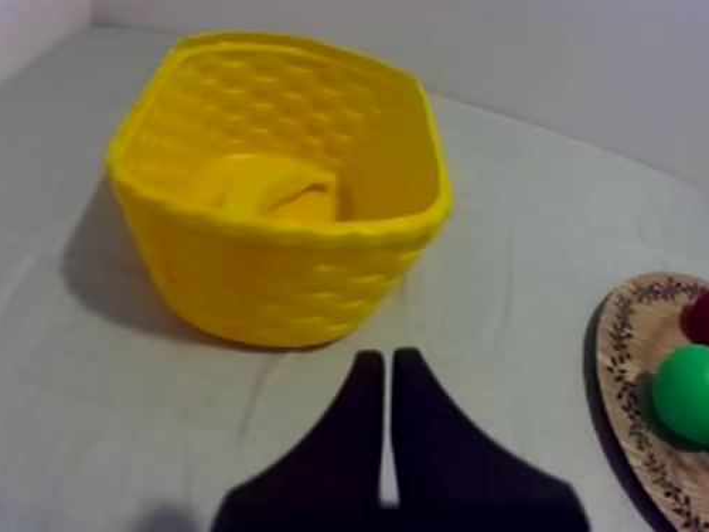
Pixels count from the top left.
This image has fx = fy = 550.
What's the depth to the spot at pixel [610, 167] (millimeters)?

about 668 millimeters

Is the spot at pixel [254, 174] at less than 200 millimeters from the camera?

no

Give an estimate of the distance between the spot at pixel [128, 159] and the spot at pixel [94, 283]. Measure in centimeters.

about 11.2 centimeters

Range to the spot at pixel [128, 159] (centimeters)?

about 28.8 centimeters

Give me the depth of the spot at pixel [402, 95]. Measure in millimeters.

about 418 millimeters

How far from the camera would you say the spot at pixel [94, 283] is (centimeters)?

about 35.4 centimeters

